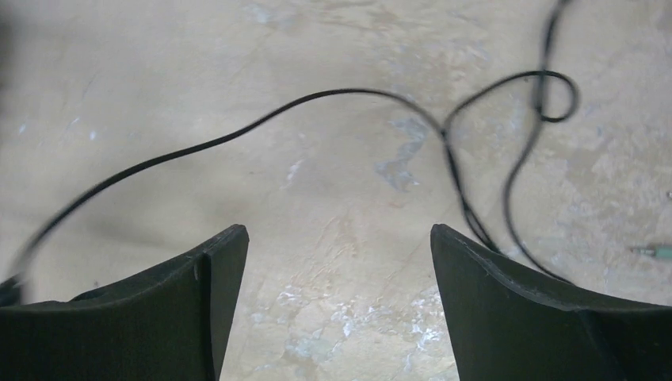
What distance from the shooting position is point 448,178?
273mm

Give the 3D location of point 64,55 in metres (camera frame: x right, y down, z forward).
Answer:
(-0.252, -0.127, 0.308)

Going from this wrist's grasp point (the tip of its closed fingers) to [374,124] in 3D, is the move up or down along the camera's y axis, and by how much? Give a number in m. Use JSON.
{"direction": "up", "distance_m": 0.073}

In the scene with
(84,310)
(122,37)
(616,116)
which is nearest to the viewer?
(84,310)

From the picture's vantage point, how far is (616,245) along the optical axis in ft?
0.853

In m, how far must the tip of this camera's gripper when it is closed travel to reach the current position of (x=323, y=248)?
0.141

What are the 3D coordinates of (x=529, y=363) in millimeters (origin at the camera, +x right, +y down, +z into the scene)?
(40, 35, 72)

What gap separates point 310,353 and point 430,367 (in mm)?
100

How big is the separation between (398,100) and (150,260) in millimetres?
256

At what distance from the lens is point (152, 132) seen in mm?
301

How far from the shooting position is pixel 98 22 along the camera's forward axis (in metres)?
0.302

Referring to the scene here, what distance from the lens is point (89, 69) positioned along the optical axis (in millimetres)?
305

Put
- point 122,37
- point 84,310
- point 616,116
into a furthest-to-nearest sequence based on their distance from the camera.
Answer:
point 122,37 > point 616,116 > point 84,310

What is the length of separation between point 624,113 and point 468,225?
142mm

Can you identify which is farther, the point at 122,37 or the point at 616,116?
the point at 122,37

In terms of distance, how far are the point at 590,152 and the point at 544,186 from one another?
42 mm

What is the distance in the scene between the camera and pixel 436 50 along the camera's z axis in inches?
10.64

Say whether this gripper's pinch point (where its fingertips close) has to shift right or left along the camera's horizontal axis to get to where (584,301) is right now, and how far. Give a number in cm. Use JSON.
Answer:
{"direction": "right", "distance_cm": 5.0}

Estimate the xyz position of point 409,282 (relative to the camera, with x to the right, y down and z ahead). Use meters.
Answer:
(0.054, 0.070, 0.279)

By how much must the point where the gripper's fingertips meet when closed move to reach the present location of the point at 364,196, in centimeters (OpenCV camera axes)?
(1.9, -1.5, 13.1)

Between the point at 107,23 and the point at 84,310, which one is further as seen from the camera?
the point at 107,23

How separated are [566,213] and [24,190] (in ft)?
1.553

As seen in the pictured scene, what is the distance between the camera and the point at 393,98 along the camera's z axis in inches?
10.85

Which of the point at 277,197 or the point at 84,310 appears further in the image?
the point at 277,197

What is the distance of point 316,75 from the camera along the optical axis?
0.925ft

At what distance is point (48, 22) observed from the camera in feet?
1.011

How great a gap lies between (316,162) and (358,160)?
35mm
